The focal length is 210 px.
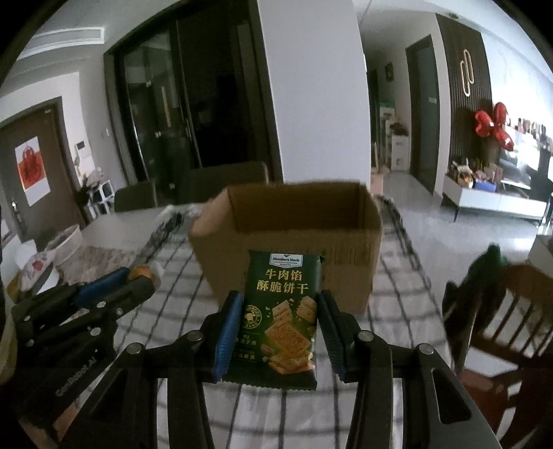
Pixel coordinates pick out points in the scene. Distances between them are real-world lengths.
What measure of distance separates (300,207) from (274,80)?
1.16 m

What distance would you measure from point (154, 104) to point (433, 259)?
260.8cm

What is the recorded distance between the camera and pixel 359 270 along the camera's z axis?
0.762 ft

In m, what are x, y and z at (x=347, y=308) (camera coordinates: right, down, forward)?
(0.096, 0.099, 0.280)

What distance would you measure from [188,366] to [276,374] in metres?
0.05

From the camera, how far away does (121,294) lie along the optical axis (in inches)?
3.90

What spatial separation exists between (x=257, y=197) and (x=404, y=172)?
3.46 meters

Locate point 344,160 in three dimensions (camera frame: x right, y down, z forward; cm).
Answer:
(41.9, -50.6, 128.6)

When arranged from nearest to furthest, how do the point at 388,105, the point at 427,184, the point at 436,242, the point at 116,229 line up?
the point at 116,229, the point at 436,242, the point at 427,184, the point at 388,105

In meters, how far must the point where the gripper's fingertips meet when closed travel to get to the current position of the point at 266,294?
0.01

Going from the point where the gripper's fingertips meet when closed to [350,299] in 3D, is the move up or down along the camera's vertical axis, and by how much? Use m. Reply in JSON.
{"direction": "down", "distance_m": 0.047}

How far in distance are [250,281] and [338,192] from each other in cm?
25.5

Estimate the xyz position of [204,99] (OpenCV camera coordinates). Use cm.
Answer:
(-58.9, -107.3, 133.1)

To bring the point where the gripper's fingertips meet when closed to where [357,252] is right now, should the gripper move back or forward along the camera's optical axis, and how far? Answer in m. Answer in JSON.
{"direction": "forward", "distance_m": 0.089}

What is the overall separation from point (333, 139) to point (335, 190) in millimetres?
1076

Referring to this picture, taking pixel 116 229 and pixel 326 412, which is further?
pixel 116 229

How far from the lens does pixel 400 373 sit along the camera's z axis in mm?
61

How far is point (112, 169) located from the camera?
1.62 metres

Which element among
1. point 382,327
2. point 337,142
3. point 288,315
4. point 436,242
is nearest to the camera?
point 288,315

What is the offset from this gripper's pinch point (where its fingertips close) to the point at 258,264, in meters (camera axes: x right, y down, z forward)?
(-0.014, -0.020, 0.003)

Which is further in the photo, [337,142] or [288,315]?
[337,142]

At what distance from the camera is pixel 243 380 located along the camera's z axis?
91 mm

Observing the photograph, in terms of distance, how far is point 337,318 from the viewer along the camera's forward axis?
0.09 metres

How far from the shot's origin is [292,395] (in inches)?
8.05

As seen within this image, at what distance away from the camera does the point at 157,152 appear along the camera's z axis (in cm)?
161.0

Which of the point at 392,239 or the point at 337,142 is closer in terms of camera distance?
the point at 392,239

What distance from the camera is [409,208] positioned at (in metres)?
1.98
